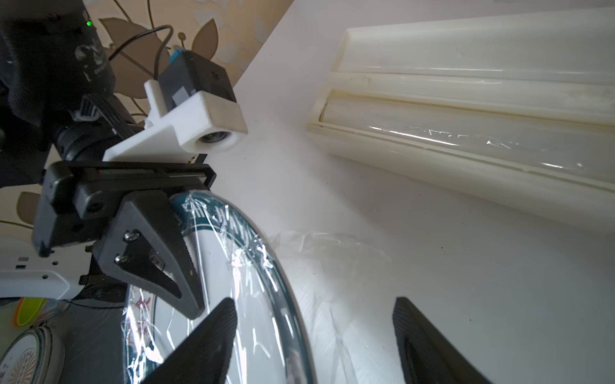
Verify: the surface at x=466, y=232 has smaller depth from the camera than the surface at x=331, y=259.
Yes

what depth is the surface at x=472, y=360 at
Along the camera's viewing axis, the surface at x=472, y=360 is 221 mm out.

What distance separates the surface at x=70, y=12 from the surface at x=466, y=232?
Between the surface at x=70, y=12 and the surface at x=466, y=232, the distance is 413 mm.

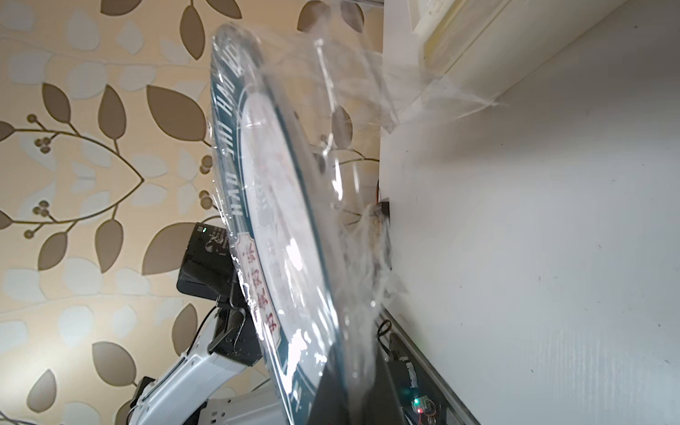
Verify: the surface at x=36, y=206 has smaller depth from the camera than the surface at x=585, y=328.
No

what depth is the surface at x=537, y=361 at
Along the camera's viewing axis, the surface at x=537, y=361 is 279 mm out.

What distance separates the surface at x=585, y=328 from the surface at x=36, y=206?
Between the surface at x=585, y=328 and the surface at x=36, y=206, the distance is 957 mm.

